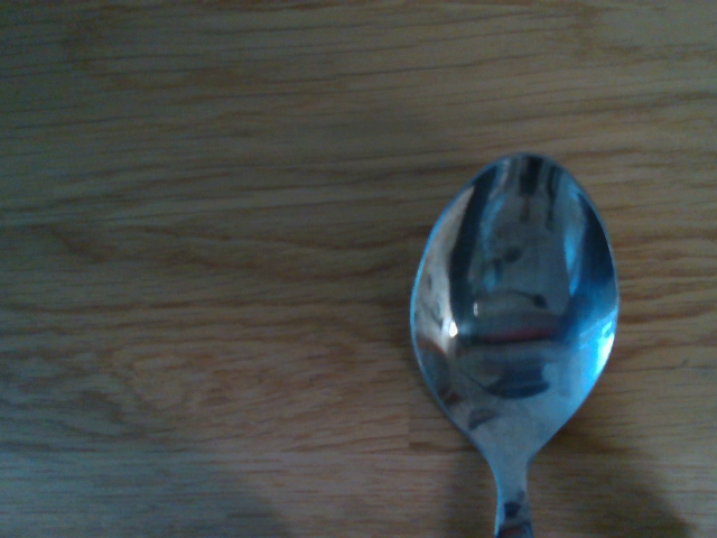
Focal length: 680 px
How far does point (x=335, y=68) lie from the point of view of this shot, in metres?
About 0.158m from the camera.
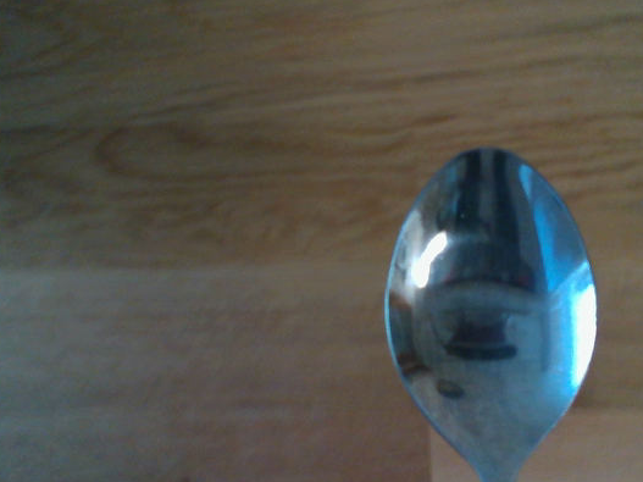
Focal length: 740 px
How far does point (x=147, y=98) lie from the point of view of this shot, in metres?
About 0.245m from the camera.
